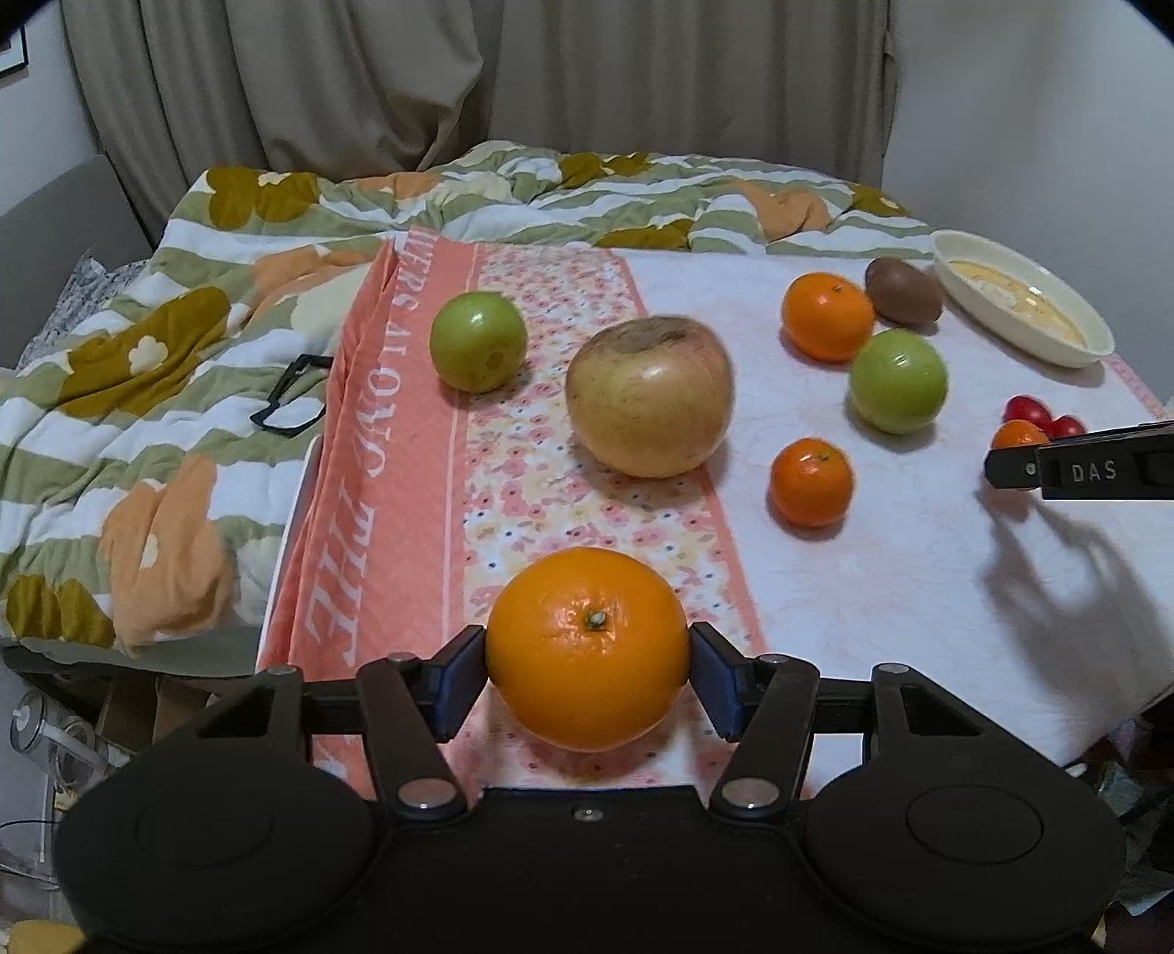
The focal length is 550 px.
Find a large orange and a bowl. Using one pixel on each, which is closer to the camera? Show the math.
Large orange: pixel (588, 637), depth ≈ 13.0 cm
Bowl: pixel (952, 246), depth ≈ 39.3 cm
Compare the depths: 13.0 < 39.3
Answer: large orange
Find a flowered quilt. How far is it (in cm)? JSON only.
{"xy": [144, 498], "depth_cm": 50.0}
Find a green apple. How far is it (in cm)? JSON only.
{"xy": [899, 382], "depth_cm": 23.1}
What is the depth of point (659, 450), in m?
0.210
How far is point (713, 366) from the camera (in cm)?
20.6
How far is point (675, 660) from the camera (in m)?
0.135
